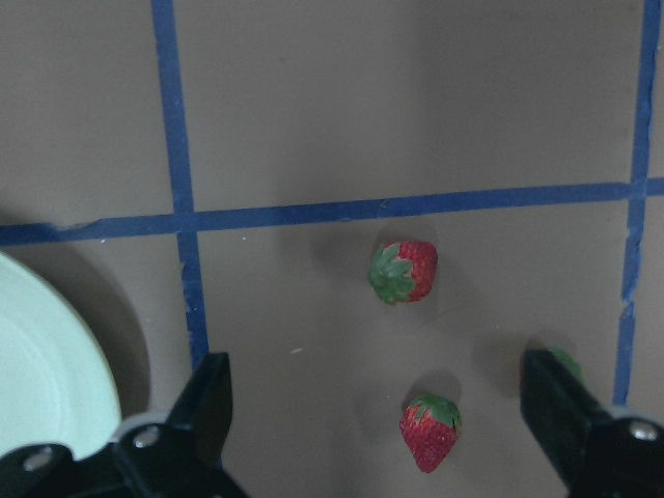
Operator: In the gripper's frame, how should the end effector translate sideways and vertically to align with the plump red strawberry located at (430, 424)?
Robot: Right: 0.033 m, down: 0.069 m.
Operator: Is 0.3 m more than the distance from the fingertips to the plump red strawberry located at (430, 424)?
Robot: Yes.
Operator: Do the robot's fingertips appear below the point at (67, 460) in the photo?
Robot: No.
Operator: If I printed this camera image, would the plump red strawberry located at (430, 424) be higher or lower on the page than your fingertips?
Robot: Lower.
